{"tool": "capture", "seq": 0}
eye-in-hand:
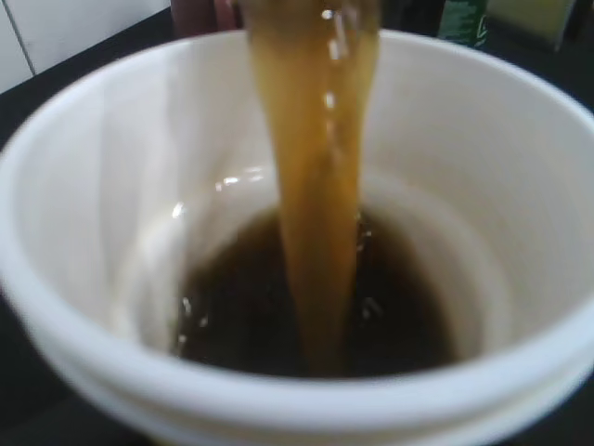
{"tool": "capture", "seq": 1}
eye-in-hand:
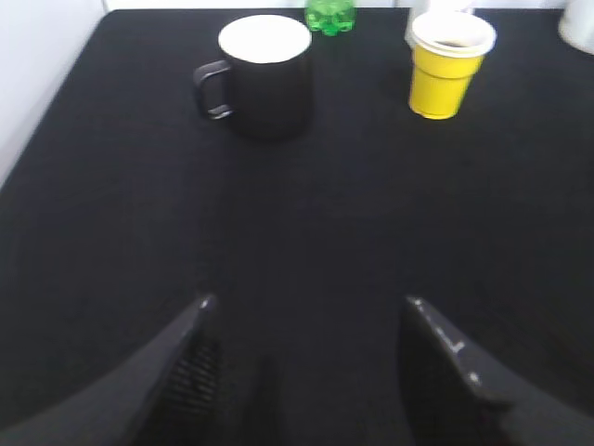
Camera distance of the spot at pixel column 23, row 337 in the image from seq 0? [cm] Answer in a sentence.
It's about 19 cm away.
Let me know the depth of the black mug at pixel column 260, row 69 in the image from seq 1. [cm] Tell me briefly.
Roughly 38 cm from the viewpoint.
